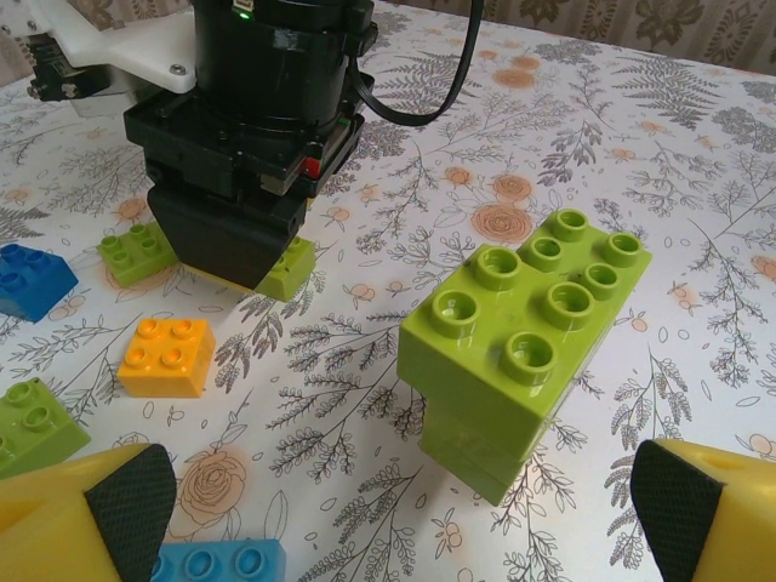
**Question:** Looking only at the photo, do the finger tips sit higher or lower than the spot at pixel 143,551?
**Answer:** The finger tips are higher in the photo.

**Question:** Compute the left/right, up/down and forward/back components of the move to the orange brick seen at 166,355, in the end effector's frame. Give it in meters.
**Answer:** In the end effector's own frame, reaching the orange brick seen at 166,355 takes a move of 0.101 meters to the left, 0.043 meters down and 0.103 meters forward.

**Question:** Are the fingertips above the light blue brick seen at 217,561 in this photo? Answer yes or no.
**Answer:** Yes.

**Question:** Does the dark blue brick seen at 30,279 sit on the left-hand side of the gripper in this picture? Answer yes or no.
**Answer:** Yes.

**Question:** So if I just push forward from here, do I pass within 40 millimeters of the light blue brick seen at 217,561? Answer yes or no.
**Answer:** No.

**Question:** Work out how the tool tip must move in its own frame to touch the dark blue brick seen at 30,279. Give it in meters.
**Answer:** Shift 0.186 meters to the left, 0.026 meters down and 0.147 meters forward.

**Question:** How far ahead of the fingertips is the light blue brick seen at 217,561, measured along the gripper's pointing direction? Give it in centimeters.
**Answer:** 3.0 centimeters or so.

